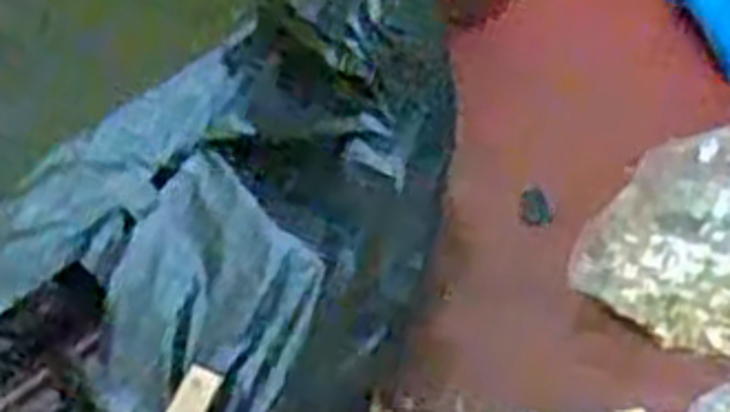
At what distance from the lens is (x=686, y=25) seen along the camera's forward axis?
49.54 inches

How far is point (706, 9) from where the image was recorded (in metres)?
1.24

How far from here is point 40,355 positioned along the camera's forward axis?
2.631 feet

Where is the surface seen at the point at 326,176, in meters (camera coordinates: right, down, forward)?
(-0.022, -0.018, 0.876)

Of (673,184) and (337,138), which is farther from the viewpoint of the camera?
(673,184)

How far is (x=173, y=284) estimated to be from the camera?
772 mm

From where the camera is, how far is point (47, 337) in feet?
2.64

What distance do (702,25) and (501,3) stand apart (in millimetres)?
176

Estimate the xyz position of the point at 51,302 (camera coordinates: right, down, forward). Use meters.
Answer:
(-0.166, 0.051, 0.808)

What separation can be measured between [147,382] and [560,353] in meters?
0.30

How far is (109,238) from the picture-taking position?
81.7cm

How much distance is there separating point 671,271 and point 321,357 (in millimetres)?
236

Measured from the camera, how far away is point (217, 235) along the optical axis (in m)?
0.78

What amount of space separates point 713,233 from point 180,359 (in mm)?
398

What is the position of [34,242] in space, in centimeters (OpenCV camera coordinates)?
(-17.6, 1.9, 81.1)

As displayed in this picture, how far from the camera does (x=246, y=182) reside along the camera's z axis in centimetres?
78.5

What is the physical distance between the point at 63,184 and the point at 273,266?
0.414ft

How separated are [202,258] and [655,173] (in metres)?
0.36

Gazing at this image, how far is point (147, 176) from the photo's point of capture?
0.82 m
